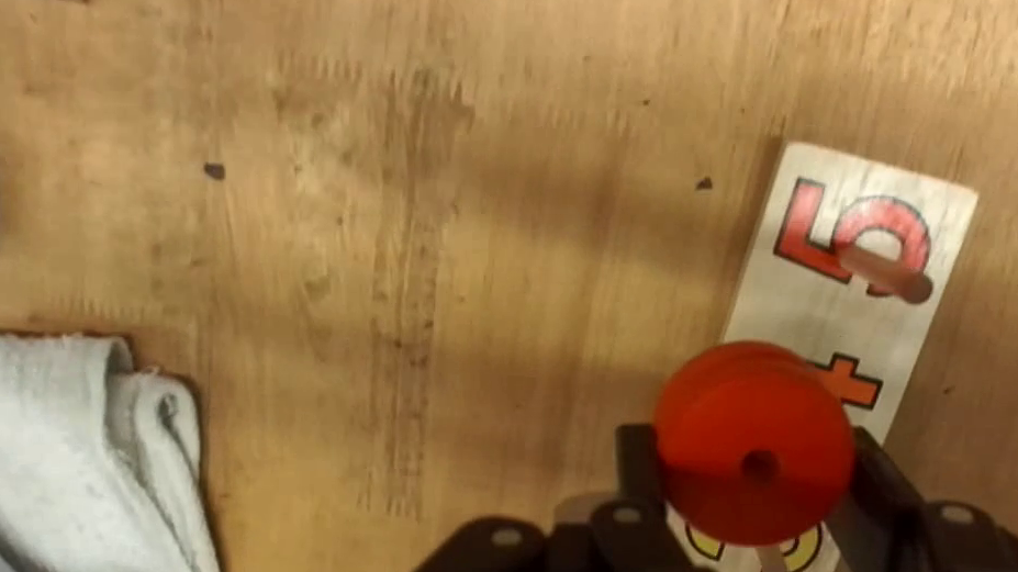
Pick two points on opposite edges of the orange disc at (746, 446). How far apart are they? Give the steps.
Physical size: about 3.5 cm
Edge pixels: (660, 462), (850, 427)
Apparent size = sqrt((850 - 660)^2 + (462 - 427)^2) = 193 px
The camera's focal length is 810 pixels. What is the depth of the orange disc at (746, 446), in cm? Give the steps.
Distance = focal length * physical size / apparent size = 810 * 3.5 / 193 = 14.7 cm
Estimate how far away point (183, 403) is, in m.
0.252
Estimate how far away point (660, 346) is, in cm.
24.3
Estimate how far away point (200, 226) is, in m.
0.242
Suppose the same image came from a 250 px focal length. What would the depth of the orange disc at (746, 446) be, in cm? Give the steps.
Distance = focal length * physical size / apparent size = 250 * 3.5 / 193 = 4.5 cm
